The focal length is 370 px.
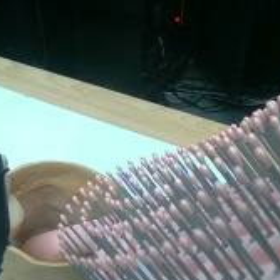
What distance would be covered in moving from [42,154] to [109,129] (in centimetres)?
7.6

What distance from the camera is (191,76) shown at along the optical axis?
1.943m

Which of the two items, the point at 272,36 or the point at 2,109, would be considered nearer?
the point at 2,109

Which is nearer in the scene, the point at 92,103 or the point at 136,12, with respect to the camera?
the point at 92,103

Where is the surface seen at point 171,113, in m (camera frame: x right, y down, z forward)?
(0.039, -0.033, 0.447)

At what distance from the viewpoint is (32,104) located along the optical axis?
420mm

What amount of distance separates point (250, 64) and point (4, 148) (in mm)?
1460

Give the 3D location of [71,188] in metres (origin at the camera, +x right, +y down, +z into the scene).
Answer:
(-0.040, 0.028, 0.214)

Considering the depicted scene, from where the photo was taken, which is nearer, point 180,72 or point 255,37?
point 255,37

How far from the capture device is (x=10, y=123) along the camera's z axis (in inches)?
15.24

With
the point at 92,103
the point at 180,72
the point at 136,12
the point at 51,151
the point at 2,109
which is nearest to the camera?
the point at 51,151

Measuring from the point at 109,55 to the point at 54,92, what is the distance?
1.143 meters

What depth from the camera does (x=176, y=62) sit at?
75.68 inches

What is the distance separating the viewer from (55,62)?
1.505 meters

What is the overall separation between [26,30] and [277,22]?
99.3 cm

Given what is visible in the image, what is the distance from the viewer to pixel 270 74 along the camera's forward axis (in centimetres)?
160.9

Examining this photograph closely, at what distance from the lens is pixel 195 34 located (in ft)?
6.120

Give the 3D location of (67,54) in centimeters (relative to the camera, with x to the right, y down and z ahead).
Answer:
(-30.2, -36.0, 154.1)

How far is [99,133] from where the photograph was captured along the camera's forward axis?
1.240ft

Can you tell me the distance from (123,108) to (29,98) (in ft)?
0.369

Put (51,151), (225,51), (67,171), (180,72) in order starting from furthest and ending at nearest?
(180,72), (225,51), (51,151), (67,171)

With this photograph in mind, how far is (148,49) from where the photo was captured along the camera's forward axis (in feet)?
5.210

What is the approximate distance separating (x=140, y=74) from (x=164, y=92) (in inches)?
10.52
